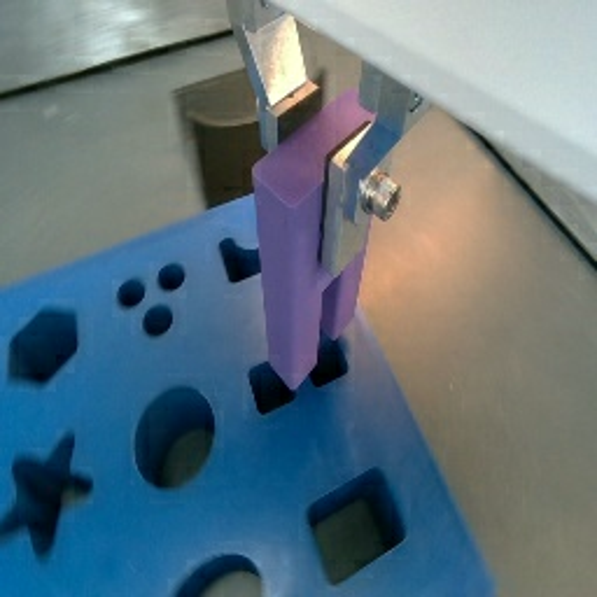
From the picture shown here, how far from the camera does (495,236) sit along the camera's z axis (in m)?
0.33

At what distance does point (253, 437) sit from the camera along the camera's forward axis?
19.6 cm

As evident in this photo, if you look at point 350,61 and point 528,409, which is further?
point 350,61

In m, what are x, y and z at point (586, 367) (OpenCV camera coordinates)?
(0.221, 0.037, 0.271)

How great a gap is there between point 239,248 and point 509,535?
22.0 centimetres

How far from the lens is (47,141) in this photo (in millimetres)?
391

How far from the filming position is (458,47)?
0.212 feet

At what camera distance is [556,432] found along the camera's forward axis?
24.9cm

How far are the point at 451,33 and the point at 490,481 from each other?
233mm

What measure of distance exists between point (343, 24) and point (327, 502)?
0.17 m

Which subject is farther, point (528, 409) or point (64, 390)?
point (528, 409)

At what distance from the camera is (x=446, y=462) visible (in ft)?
0.79

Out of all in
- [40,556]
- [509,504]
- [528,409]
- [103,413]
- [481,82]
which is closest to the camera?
[481,82]

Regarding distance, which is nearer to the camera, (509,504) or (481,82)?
(481,82)

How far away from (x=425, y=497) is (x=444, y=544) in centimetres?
1.7

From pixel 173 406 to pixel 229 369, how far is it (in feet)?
0.13

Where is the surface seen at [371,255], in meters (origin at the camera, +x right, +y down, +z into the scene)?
(0.070, -0.030, 0.318)

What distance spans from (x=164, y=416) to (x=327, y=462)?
0.10 m

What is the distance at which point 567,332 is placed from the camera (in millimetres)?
284

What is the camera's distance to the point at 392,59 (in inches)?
2.83

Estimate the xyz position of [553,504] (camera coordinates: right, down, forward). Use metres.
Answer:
(0.166, 0.097, 0.229)

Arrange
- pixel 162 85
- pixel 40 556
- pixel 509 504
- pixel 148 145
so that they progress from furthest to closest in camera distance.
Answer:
pixel 162 85, pixel 148 145, pixel 509 504, pixel 40 556

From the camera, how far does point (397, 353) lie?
0.904ft
